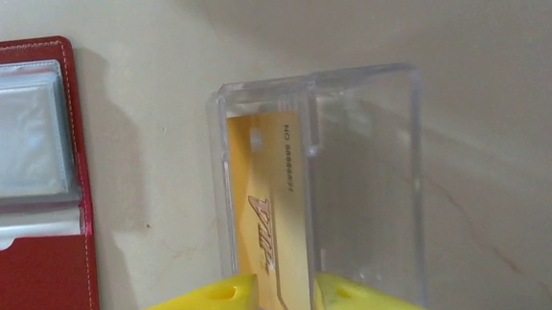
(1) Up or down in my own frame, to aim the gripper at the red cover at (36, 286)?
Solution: Shift down.
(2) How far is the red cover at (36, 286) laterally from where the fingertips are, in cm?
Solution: Approximately 13.0 centimeters left.
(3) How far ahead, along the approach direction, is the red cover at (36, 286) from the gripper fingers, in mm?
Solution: 75 millimeters ahead.
